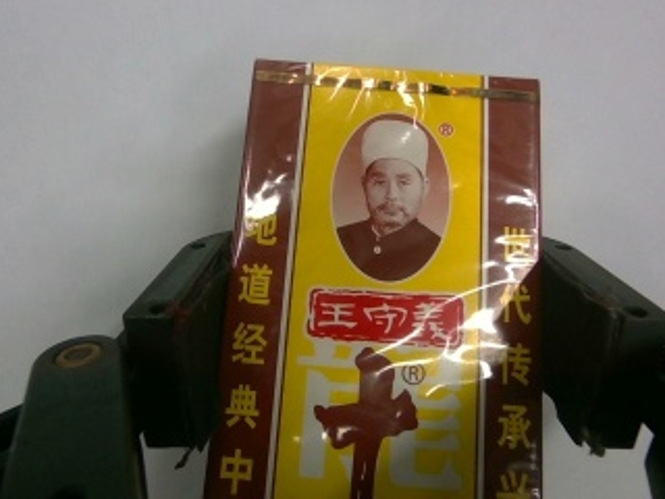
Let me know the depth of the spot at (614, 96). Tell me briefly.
I'd say 12.0 cm.
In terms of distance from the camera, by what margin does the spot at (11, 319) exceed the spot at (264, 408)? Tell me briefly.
About 3.4 cm.
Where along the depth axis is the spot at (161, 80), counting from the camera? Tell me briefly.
12.0 cm, roughly.
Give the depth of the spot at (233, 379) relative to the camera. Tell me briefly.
Approximately 7.2 cm.
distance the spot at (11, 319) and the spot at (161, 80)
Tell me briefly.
Looks like 7.0 cm.
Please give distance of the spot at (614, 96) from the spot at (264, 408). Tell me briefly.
Best guess: 11.9 cm.
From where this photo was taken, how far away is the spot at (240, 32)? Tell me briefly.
Looks like 12.4 cm.
